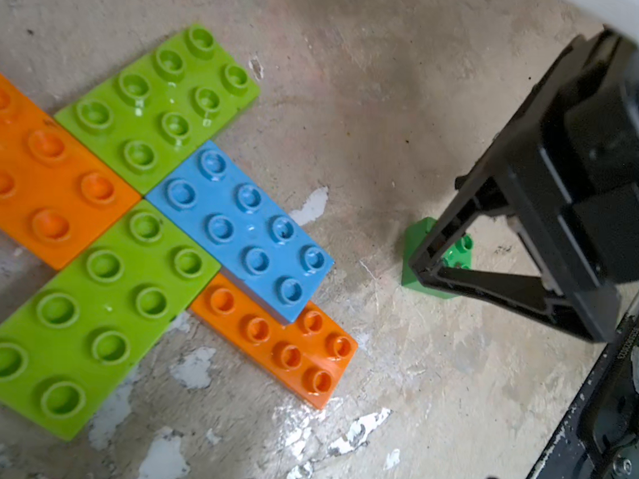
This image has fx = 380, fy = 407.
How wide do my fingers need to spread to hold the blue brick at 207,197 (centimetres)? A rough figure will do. 3 centimeters
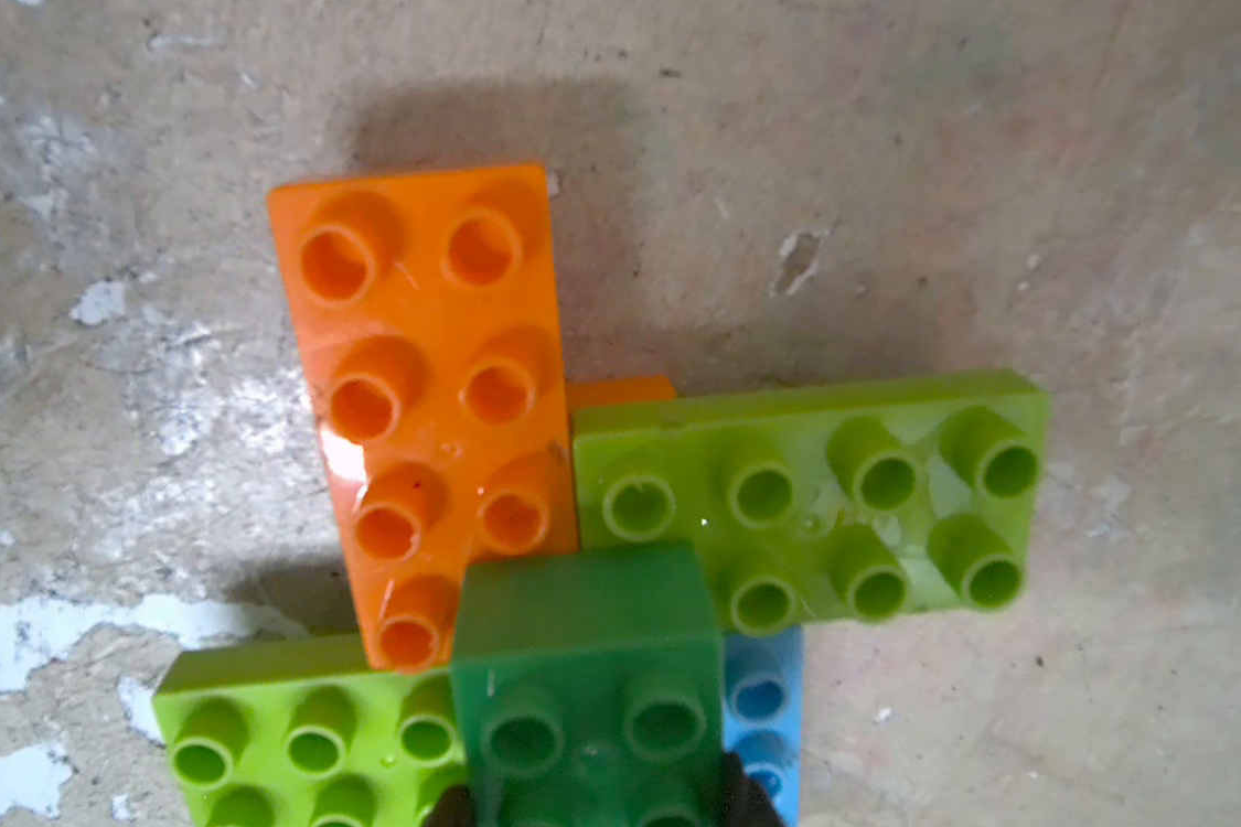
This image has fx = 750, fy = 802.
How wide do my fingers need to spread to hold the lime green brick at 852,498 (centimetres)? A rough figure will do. 3 centimeters
